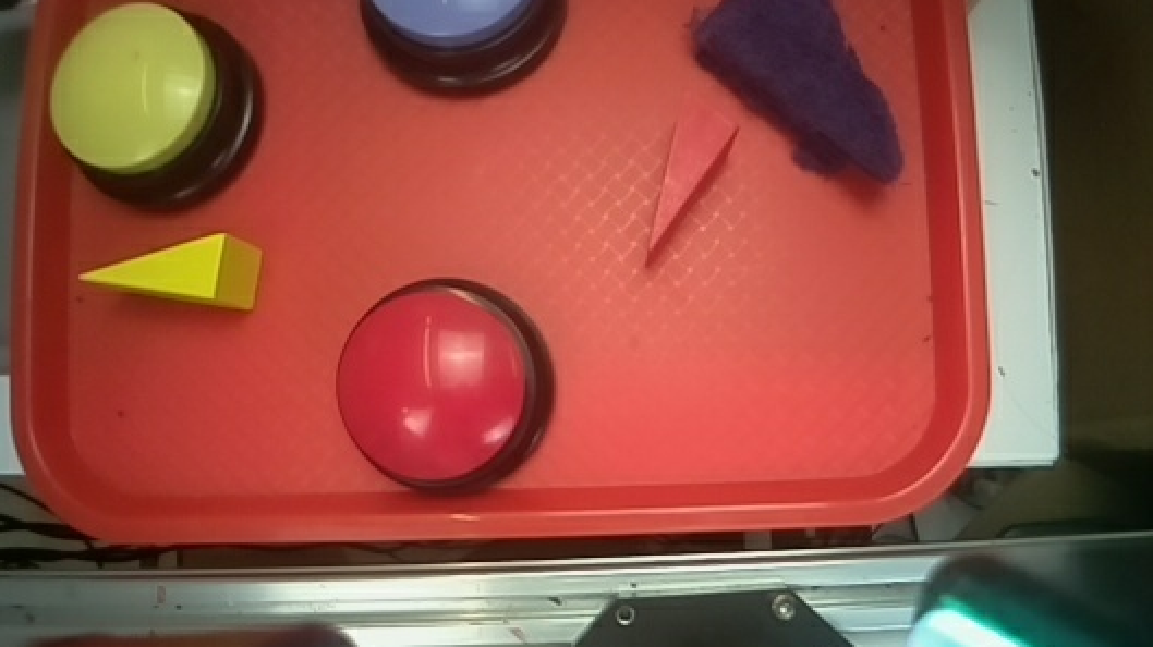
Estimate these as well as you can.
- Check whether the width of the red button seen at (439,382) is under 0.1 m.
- Yep.
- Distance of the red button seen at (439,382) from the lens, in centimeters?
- About 26.2 cm.
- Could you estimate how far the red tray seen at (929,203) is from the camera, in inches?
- Around 11.8 in.
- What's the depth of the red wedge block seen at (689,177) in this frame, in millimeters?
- Depth: 277 mm.
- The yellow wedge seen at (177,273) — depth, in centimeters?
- It's 26.6 cm away.
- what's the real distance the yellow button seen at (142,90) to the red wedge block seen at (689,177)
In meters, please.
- Looks like 0.215 m.
